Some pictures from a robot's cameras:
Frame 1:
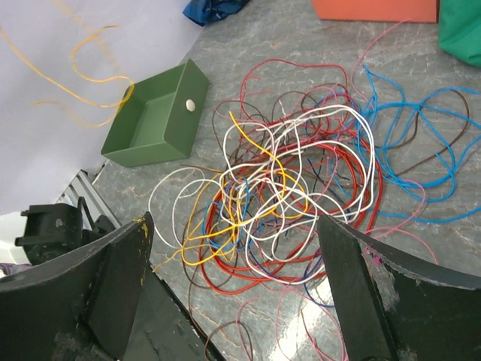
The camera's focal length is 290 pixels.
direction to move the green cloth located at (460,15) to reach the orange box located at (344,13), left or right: left
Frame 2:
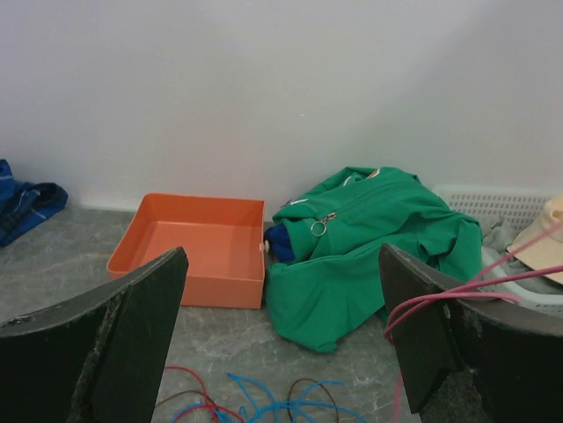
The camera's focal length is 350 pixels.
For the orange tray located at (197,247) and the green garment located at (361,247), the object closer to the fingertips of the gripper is the green garment.
